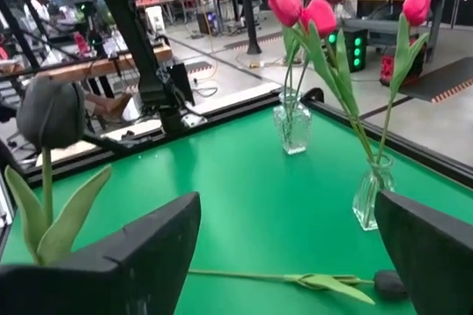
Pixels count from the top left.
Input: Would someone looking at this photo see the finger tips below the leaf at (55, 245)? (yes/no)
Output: no
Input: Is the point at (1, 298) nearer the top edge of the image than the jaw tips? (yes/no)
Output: no
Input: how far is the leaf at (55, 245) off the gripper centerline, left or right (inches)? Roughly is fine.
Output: left 6in
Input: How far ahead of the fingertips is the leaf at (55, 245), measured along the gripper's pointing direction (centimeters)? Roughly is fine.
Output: 6cm
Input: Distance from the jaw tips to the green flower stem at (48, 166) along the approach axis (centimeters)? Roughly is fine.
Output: 8cm
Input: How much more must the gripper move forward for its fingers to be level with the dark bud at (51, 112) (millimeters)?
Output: 73mm
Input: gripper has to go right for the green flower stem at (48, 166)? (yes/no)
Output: no
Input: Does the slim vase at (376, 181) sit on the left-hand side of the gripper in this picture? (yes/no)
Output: no
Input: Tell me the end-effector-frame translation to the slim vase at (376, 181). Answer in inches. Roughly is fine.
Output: right 6in, down 5in, forward 11in
